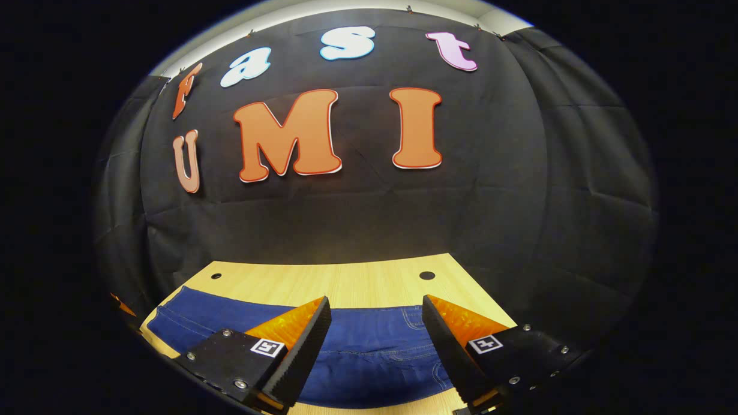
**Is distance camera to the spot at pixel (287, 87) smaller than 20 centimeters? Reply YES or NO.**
NO.

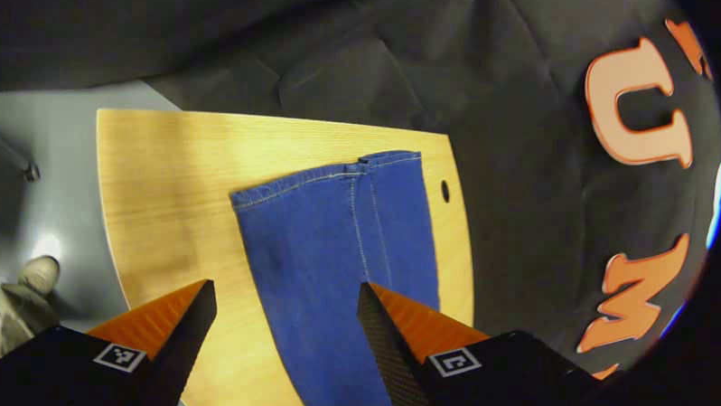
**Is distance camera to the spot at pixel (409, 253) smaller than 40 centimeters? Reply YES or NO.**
NO.

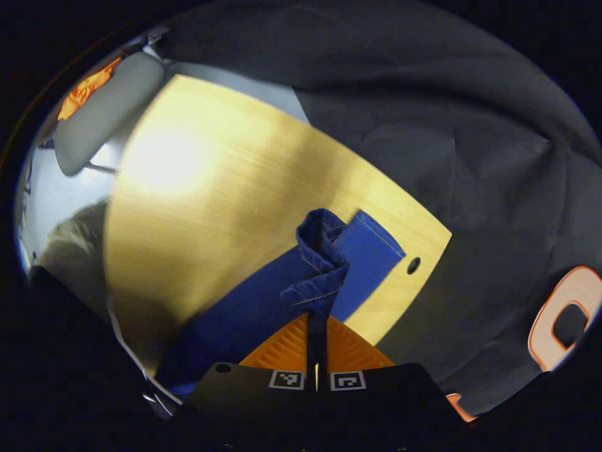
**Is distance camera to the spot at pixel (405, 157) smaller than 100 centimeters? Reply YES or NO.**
YES.

